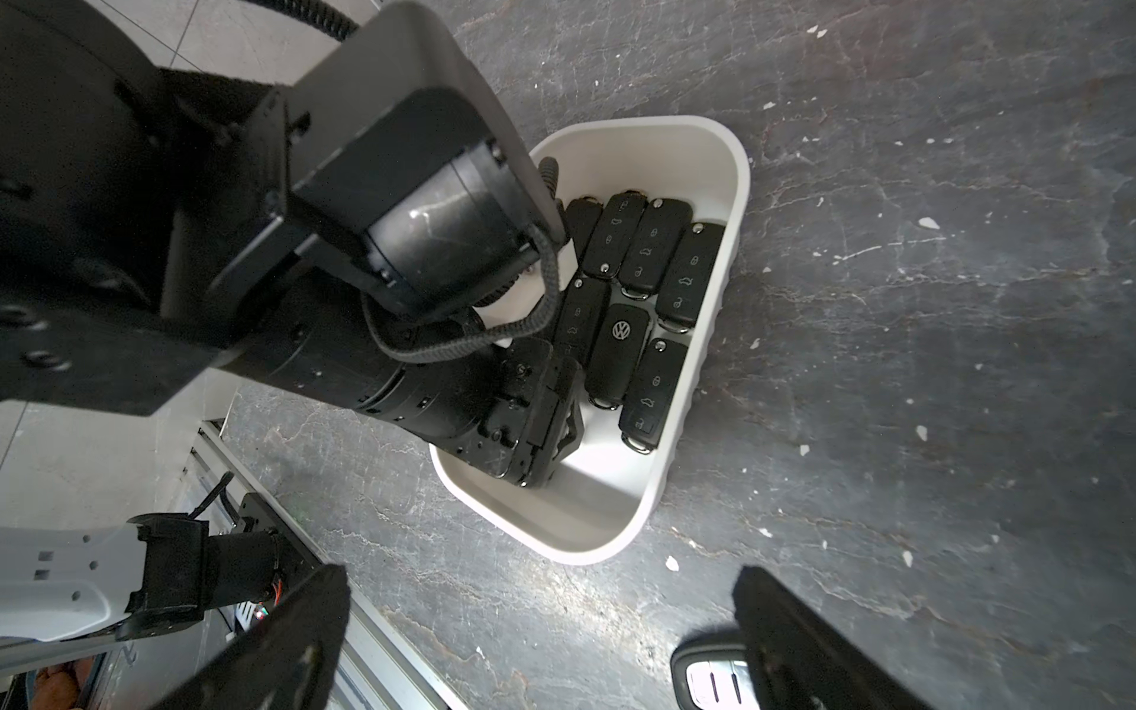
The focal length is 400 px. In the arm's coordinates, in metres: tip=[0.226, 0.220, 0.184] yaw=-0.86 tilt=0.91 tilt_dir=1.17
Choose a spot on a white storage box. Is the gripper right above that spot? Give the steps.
White storage box: pixel (738, 184)
Spot straight below the gripper: (694, 533)
Error right in the picture ≈ 0.053 m
Error up in the picture ≈ 0.161 m
Picture right, in the arm's axes = (cos(yaw), sin(yaw)) = (cos(-0.86), sin(-0.86)) = (0.652, -0.758)
Picture up, in the arm's axes = (-sin(yaw), cos(yaw)) = (0.758, 0.652)
Move = error right × picture right + error up × picture up = 0.053 × (0.652, -0.758) + 0.161 × (0.758, 0.652) = (0.157, 0.065) m
Target = tip + move = (0.226, 0.220) + (0.157, 0.065) = (0.383, 0.285) m
Distance to move = √(0.157² + 0.065²) = 0.170 m
Lined up (within 0.02 m)? 0.170 ≥ 0.02, so no
